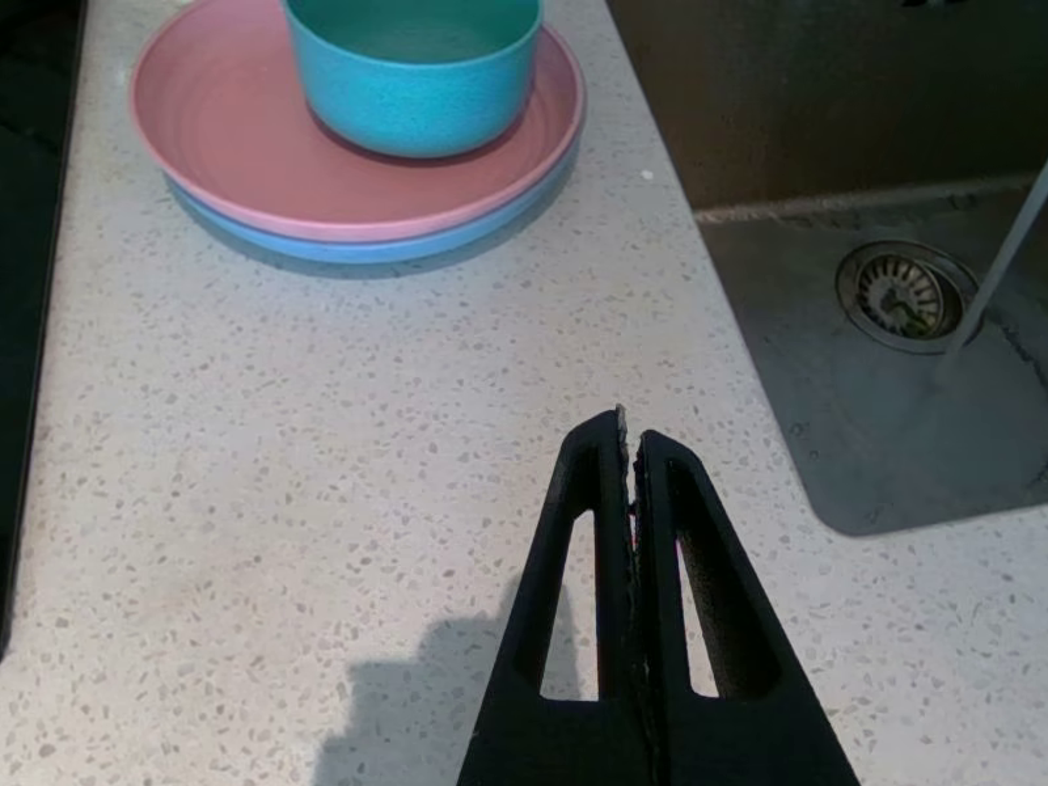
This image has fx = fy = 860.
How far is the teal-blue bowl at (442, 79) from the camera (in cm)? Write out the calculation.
True span ≈ 9.3 cm
Endpoints: (300, 79), (529, 79)
Span in the image = 529 - 300 = 229 px
Distance = focal length * true span / span in the image = 860 * 9.3 / 229 = 34.9 cm
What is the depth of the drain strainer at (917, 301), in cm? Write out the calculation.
True span ≈ 9.8 cm
Endpoints: (841, 263), (961, 323)
Span in the image = sqrt((961 - 841)^2 + (323 - 263)^2) = 134 px
Distance = focal length * true span / span in the image = 860 * 9.8 / 134 = 62.9 cm
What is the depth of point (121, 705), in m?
0.24
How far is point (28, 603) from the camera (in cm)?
25.8
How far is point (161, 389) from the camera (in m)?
0.30
